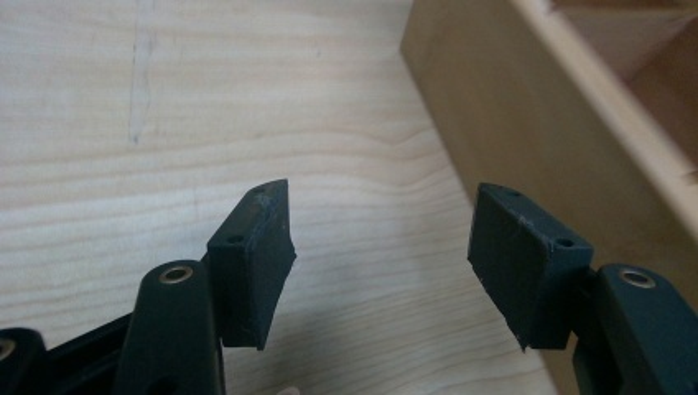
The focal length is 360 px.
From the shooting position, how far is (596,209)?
0.104 metres

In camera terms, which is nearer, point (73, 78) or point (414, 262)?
point (414, 262)

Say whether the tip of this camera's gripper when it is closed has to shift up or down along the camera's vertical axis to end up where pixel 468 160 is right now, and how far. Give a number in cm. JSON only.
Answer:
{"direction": "up", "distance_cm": 2.4}

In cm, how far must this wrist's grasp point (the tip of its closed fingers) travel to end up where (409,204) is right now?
5.1

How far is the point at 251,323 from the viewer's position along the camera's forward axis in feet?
0.243

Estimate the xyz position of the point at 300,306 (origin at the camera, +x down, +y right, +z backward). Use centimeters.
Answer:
(4.0, -1.8, -13.2)

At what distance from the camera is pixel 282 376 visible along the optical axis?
0.120 meters

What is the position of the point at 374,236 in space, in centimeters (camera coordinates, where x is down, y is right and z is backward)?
(1.6, 1.1, -15.1)

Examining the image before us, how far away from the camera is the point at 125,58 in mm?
186

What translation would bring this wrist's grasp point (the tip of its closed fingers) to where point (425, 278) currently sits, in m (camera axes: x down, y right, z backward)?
(0.025, 0.021, -0.030)

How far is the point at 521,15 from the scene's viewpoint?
0.121 metres

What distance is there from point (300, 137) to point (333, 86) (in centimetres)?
4.1

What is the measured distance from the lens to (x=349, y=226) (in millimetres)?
152

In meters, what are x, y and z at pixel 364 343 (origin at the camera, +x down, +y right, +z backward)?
(0.052, 0.006, -0.128)

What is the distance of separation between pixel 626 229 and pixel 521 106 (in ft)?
0.176

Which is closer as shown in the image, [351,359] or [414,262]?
[351,359]

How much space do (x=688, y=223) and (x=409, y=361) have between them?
0.294 feet

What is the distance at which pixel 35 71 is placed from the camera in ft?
0.570

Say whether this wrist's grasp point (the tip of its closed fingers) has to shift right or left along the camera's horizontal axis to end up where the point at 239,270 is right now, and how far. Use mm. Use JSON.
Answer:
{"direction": "left", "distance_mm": 31}

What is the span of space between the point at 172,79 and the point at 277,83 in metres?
0.053

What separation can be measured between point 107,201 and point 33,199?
0.027 m

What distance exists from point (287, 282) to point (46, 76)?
0.158 meters

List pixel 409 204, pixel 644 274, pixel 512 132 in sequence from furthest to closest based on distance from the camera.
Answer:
1. pixel 409 204
2. pixel 512 132
3. pixel 644 274

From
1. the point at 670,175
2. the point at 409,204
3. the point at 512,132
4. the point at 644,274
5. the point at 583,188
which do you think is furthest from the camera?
the point at 409,204

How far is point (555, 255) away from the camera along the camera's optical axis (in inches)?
2.75

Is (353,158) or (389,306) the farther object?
(353,158)

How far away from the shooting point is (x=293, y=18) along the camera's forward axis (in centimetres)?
22.1
